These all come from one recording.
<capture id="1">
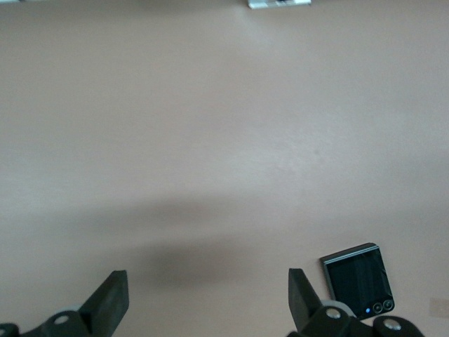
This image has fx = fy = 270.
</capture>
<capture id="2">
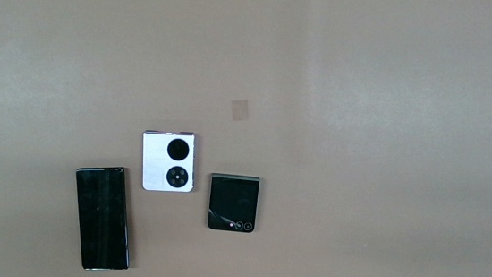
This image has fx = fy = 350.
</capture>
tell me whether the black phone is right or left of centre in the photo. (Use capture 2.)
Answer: left
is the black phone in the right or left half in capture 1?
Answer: right
